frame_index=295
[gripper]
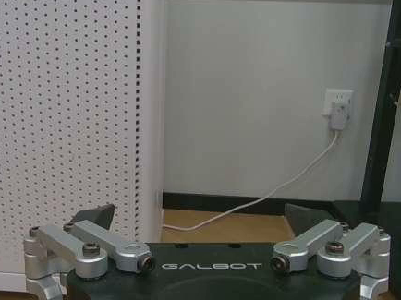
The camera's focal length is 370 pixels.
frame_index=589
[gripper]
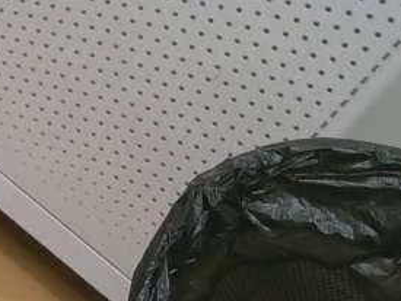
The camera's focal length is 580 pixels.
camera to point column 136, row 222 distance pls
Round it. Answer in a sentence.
The image puts point column 136, row 222 at a depth of 67 cm.
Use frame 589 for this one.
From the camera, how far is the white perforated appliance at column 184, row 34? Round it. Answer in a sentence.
From the lens, the white perforated appliance at column 184, row 34 is about 62 cm away.
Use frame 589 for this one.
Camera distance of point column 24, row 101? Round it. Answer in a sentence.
The distance between the lens and point column 24, row 101 is 67 cm.
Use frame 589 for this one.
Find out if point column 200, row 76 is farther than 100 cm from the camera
no
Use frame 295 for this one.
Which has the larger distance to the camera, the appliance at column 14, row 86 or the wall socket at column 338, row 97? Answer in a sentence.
Of the appliance at column 14, row 86 and the wall socket at column 338, row 97, the one sitting further away is the wall socket.
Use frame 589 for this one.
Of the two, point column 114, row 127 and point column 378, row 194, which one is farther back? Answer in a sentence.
Between point column 114, row 127 and point column 378, row 194, the one lying at greater depth is point column 114, row 127.
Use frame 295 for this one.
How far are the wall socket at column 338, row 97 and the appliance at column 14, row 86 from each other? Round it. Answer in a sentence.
The wall socket at column 338, row 97 and the appliance at column 14, row 86 sit about 92 cm from each other.
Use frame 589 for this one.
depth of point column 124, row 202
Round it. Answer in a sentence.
The estimated depth of point column 124, row 202 from the camera is 66 cm.
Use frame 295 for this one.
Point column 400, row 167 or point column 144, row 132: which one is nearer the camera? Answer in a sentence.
Of point column 400, row 167 and point column 144, row 132, the shallower in depth is point column 144, row 132.
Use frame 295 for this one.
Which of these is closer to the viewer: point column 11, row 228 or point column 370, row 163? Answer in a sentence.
Between point column 11, row 228 and point column 370, row 163, the one that comes first in depth is point column 11, row 228.
